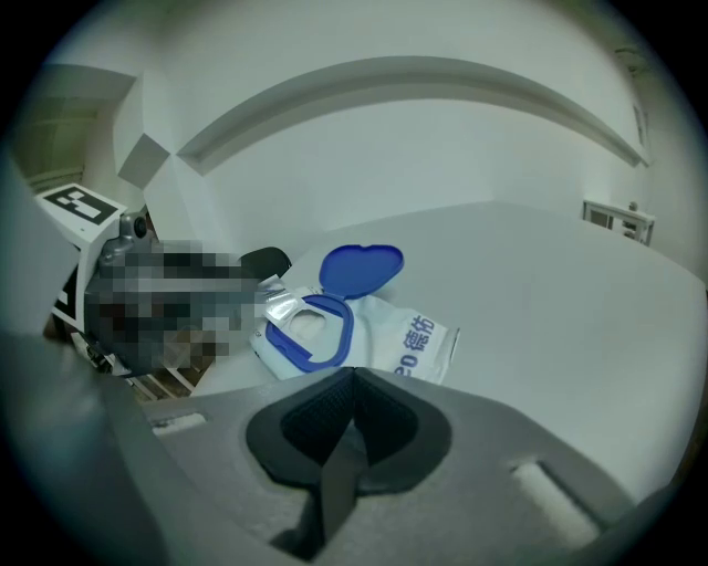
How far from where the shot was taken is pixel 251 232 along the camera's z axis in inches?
32.39

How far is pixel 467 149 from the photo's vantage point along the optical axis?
0.604 meters

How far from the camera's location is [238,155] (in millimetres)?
615

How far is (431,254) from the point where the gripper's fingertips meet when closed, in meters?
0.271

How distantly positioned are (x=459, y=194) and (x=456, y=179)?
75 mm

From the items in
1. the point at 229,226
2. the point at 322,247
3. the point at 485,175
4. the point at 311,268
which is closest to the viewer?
the point at 311,268

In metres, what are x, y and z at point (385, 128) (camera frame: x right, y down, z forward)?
(0.124, -0.696, 0.587)

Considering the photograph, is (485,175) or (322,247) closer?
(322,247)

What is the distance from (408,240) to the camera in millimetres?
402

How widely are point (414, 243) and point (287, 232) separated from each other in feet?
2.319

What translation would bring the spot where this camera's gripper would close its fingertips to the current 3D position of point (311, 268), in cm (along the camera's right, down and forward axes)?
(-10.4, -8.8, 28.2)

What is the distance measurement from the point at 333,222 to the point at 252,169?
0.507 m

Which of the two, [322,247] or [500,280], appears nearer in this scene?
[500,280]

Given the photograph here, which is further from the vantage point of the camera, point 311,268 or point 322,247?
point 322,247

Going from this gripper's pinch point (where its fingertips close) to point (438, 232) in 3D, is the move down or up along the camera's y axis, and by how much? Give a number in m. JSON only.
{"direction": "up", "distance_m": 0.185}

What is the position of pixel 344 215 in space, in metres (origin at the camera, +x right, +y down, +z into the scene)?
(-0.067, -0.337, 0.789)

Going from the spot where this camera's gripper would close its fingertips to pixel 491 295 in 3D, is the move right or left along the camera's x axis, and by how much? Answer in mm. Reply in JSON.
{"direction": "right", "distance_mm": 176}

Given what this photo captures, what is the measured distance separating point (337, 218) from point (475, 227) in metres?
0.610

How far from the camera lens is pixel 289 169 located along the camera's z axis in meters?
0.675

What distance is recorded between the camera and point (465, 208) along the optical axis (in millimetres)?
626

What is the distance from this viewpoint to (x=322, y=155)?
649mm

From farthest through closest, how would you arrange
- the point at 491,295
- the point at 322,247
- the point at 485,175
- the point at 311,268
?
the point at 485,175
the point at 322,247
the point at 311,268
the point at 491,295

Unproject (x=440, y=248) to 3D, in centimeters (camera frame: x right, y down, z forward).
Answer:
(17.2, -7.2, 32.2)

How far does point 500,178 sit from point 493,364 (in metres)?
1.065

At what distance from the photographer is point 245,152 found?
2.005 ft

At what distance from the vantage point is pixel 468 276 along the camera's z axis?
0.221m

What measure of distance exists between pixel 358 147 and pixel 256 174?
0.521 m
